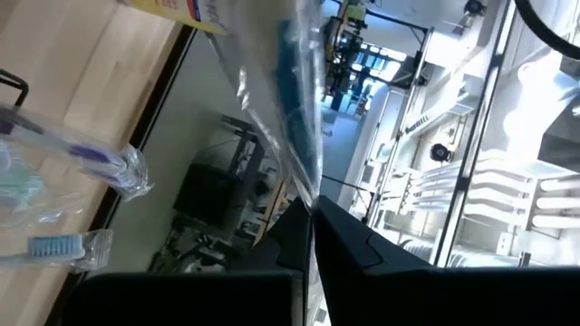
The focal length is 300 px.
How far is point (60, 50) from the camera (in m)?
0.311
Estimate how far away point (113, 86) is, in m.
0.401
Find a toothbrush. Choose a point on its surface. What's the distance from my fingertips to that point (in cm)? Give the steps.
Where the fingertips would meet: pixel (317, 210), depth ≈ 10.9 cm
Toothbrush: pixel (59, 249), depth ≈ 19.1 cm
Ahead = object depth − fingertip depth = 19.1 − 10.9 = 8.2 cm
Right of the fingertips ≈ -16.0 cm
Down from the fingertips ≈ 4.0 cm
Distance = √(ahead² + right² + down²) = √(8.2² + (-16.0)² + 4.0²) = 18.4 cm
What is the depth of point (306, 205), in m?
0.093
